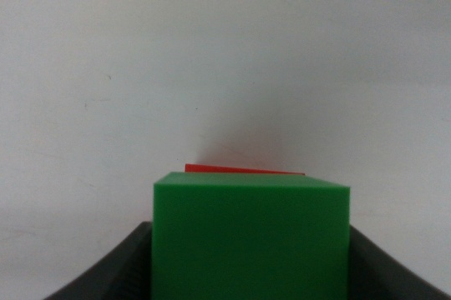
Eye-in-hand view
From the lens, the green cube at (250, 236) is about 10.6 cm away.
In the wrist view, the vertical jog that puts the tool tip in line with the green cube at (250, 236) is 1.1 cm up.
